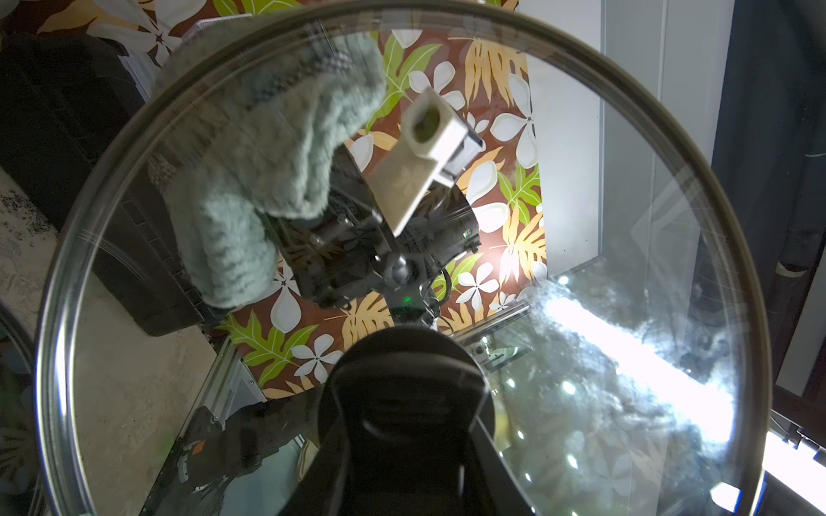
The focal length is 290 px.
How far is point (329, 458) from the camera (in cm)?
7.1
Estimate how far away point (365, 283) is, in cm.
19.5
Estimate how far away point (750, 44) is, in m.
1.239
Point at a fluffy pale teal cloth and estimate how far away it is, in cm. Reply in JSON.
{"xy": [242, 160], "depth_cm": 12.2}
